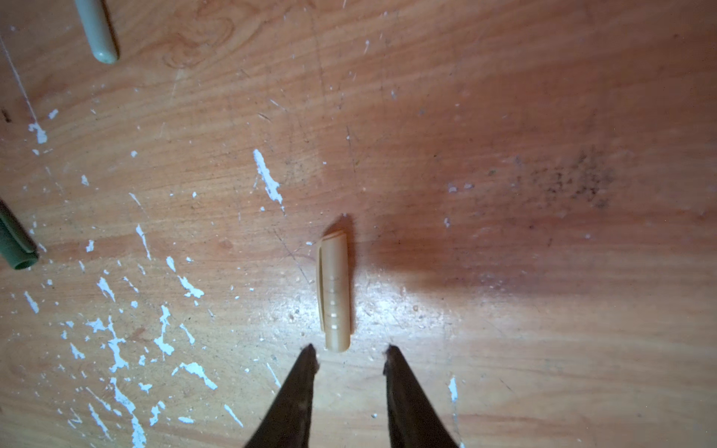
Q: What lateral correction lines the TCP up with the tan pen @ <332, 263>? Give it in millimeters. Return JSON. Count left as positive.
A: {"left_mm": 7}
Q: Is the tan pen @ <332, 263> beyond where the jaws end up after a 100mm advance along their pointing direction? Return JSON.
A: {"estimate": false}
Q: Based on the hand-eye camera, up or down to aim at the tan pen @ <332, 263>? Return JSON.
A: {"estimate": "up"}
